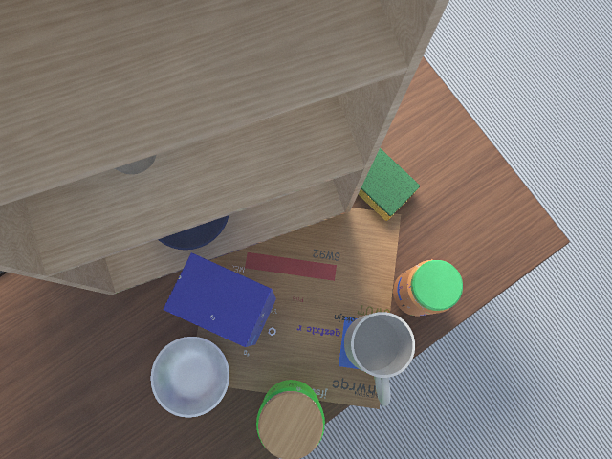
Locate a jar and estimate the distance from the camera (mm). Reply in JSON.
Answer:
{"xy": [291, 420], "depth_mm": 581}

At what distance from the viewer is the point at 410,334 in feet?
2.115

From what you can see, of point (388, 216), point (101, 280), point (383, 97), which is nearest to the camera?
point (383, 97)

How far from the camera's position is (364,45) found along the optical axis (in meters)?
0.347

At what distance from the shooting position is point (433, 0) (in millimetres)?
280

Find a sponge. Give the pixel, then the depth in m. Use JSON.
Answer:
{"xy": [386, 185], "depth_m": 0.731}

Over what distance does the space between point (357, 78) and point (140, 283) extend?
49.1cm

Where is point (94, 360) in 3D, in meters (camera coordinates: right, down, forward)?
(-0.280, 0.174, 0.715)

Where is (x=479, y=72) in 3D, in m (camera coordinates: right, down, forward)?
(0.471, -0.427, 1.470)

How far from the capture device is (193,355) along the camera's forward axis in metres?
0.715

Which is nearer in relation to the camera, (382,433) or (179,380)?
(179,380)

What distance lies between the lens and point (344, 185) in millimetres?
690

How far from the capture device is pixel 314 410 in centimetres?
58.3

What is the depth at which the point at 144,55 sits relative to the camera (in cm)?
34.2

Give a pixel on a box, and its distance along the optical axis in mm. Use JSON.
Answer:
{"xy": [221, 300], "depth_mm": 568}

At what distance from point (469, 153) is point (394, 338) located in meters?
0.288

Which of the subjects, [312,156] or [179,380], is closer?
[312,156]

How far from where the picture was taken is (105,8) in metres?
0.348

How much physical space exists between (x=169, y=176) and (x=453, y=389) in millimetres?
1012

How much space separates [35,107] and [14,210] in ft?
0.673
